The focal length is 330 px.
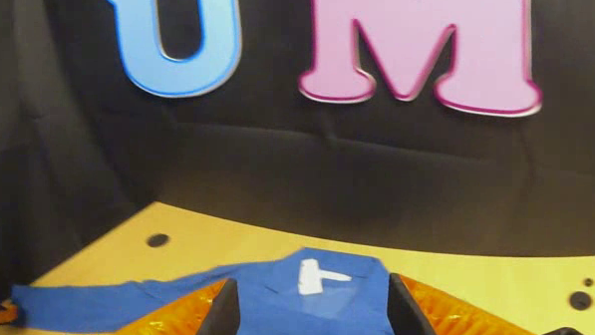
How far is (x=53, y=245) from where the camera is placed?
0.857 meters

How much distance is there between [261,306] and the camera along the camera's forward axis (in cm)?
49.4

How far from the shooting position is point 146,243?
0.683 metres

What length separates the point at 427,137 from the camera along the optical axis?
0.477m

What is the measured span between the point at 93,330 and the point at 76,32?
77.0 cm

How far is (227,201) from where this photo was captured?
2.394 ft

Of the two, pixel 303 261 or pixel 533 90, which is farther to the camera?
pixel 303 261

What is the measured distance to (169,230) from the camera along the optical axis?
73.7 centimetres

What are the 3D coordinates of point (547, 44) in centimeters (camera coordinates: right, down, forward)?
(35.3, -19.4, 31.7)

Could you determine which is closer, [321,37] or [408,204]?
[321,37]

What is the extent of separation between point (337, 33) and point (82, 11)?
0.636m

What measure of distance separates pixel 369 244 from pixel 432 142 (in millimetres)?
292

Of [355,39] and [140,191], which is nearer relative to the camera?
[355,39]

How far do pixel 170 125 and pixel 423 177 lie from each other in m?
0.530

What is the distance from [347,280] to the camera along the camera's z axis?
53.7cm

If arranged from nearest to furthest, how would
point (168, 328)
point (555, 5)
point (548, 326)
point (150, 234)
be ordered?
point (168, 328), point (555, 5), point (548, 326), point (150, 234)

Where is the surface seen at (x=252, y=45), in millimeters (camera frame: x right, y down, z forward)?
(-77, -234, 502)

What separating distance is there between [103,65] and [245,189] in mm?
493

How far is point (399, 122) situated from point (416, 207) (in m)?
0.189

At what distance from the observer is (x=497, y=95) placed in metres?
0.390

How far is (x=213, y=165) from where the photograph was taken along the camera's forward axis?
0.680 meters

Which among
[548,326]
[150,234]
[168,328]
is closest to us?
[168,328]

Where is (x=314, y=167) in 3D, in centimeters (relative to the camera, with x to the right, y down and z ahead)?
(3.1, 0.1, 59.1)
